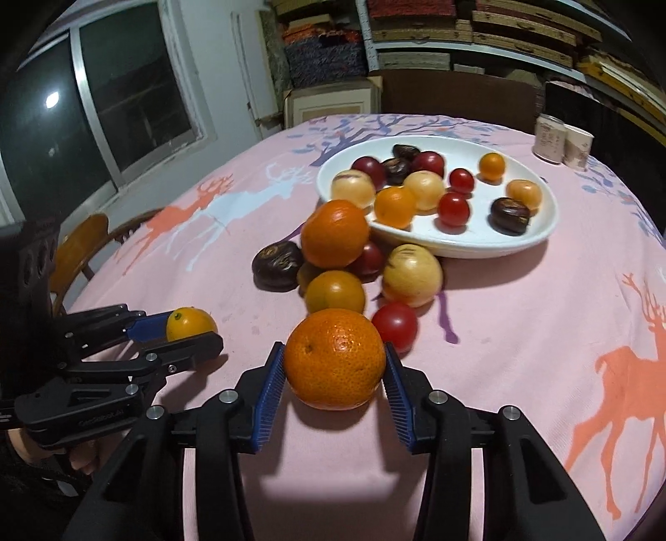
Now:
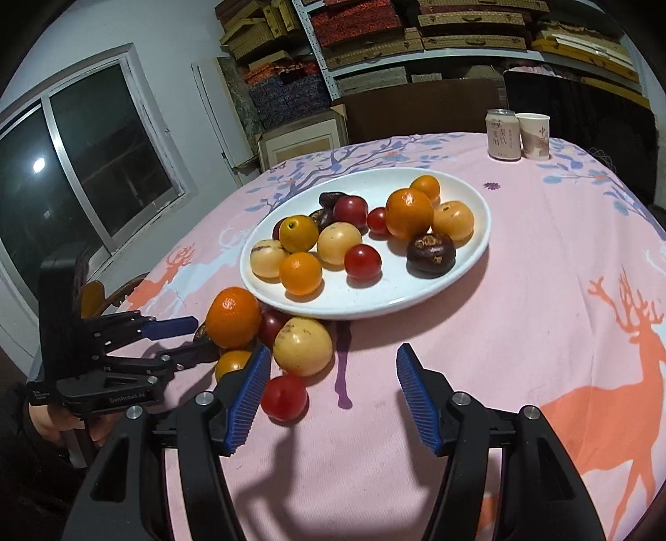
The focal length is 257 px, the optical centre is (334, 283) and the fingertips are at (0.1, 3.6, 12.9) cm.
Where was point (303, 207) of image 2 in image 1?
[370, 155]
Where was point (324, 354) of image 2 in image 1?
[438, 284]
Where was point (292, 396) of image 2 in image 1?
[412, 323]
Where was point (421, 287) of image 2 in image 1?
[510, 240]
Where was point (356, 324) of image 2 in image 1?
[450, 265]
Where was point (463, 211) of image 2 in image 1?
[533, 187]
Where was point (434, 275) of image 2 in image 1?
[514, 235]
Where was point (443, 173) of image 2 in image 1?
[506, 156]
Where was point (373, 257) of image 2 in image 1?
[465, 206]
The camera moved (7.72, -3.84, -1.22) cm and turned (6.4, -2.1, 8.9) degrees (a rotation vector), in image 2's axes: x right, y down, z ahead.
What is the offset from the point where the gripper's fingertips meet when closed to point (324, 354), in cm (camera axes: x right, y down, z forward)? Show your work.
In image 1: (438, 284)
Lens distortion: small
With the camera's turn undone = (438, 284) rotated by (-6.4, 2.1, -8.9) degrees = (451, 296)
Parallax in x = 451 - 324 = 127 px
Pixels from centre = 451 - 334 = 117 px
Depth = (focal length * move right - pixels from centre * move ahead) / parallax = (257 * 7.72 - 117 * (-1.22)) / 127 = (1984.04 - (-142.74)) / 127 = 2126.78 / 127 = 16.7 cm
Right of the camera = (x - centre x) * depth / focal length = (324 - 334) * 16.7 / 257 = -0.6 cm
Down from the camera = (y - centre y) * depth / focal length = (354 - 283) * 16.7 / 257 = 4.6 cm
Offset = (right, down, depth) - fingertips = (-0.6, 4.6, 16.7) - (0.1, 3.6, 12.9) = (-0.7, 1.0, 3.8) cm
If I closed now, would that point be between the fingertips? no
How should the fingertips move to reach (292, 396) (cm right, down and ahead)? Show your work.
In image 1: (412, 323)
Lens distortion: small
With the camera's turn undone = (412, 323) rotated by (-6.4, 2.1, -8.9) degrees = (432, 340)
Parallax in x = 432 - 292 = 140 px
Pixels from centre = 432 - 334 = 98 px
Depth = (focal length * move right - pixels from centre * move ahead) / parallax = (257 * 7.72 - 98 * (-1.22)) / 140 = (1984.04 - (-119.56)) / 140 = 2103.6 / 140 = 15.0 cm
Right of the camera: about -2.7 cm
Down from the camera: about 7.1 cm
Offset = (right, down, depth) - fingertips = (-2.7, 7.1, 15.0) - (0.1, 3.6, 12.9) = (-2.8, 3.5, 2.1) cm
If I closed now, would that point be between the fingertips? no
